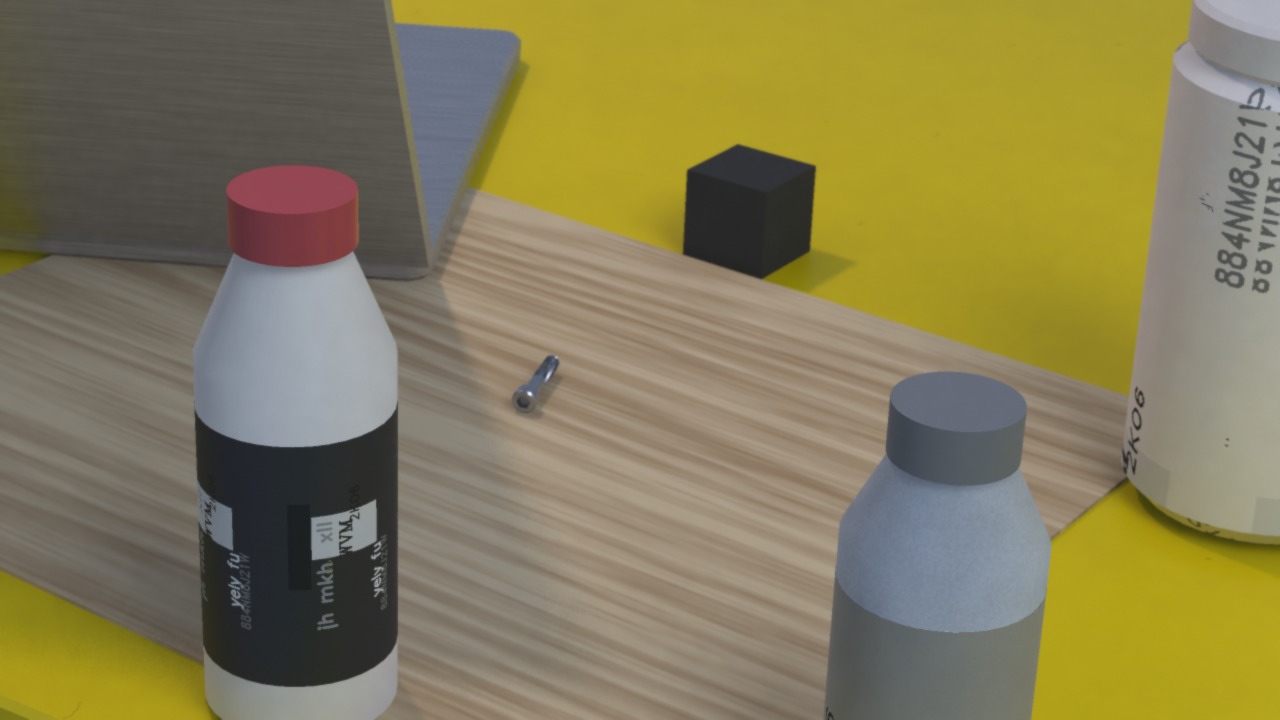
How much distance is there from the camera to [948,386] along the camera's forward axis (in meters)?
0.594

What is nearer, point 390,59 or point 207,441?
point 207,441

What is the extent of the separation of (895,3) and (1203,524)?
0.494 metres

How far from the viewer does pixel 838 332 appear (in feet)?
2.879

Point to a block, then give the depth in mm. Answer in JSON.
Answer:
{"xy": [749, 210], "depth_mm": 910}

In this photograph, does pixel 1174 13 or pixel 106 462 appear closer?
pixel 106 462

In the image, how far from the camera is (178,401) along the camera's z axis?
2.669 feet

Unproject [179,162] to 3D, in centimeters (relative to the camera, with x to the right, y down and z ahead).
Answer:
(-14.7, -6.3, 85.5)

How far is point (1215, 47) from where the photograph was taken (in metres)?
0.713

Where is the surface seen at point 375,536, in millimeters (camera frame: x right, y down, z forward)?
(-63, 42, 639)

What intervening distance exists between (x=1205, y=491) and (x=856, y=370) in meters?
0.139

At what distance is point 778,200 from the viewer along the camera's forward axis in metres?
0.912

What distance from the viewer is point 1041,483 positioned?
0.787m

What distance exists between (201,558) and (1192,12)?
11.97 inches

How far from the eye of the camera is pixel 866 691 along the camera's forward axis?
0.599m

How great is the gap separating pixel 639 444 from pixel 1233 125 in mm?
201

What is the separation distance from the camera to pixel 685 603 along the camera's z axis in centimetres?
71.7

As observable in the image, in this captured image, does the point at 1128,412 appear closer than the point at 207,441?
No
